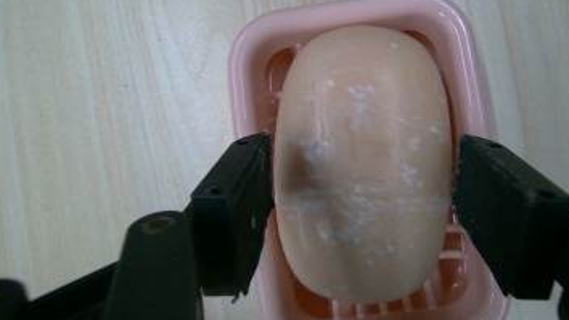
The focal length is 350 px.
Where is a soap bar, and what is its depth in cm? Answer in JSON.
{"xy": [364, 160], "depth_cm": 8.8}
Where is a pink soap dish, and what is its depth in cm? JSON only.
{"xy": [458, 298], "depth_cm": 12.5}
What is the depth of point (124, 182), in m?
0.15
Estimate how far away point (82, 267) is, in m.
0.15
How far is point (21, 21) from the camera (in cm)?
15.9
